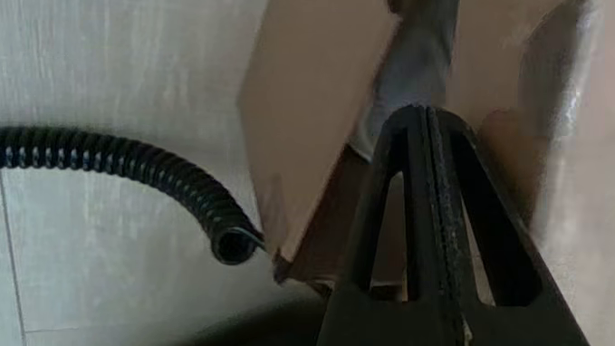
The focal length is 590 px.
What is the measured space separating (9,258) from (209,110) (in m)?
0.176

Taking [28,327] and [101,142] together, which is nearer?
[101,142]

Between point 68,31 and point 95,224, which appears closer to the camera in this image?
point 68,31

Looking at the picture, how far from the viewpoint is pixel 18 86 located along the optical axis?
0.320m

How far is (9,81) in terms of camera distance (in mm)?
316

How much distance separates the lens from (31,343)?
487 millimetres

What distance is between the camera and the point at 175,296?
1.609 feet

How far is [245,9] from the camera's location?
1.031 feet

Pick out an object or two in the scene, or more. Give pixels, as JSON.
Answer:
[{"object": "shoebox", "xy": [328, 53]}]

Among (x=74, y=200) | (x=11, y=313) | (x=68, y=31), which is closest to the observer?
(x=68, y=31)

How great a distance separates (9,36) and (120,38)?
0.051 metres

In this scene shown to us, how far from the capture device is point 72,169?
0.335 m

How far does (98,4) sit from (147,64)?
4.2 centimetres

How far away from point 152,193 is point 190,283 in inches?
4.33

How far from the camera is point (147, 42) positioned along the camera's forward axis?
0.318m

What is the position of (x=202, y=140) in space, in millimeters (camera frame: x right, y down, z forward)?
(-65, -21, 376)

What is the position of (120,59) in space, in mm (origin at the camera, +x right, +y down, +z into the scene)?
(-99, -61, 322)

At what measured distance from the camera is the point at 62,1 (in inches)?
11.51
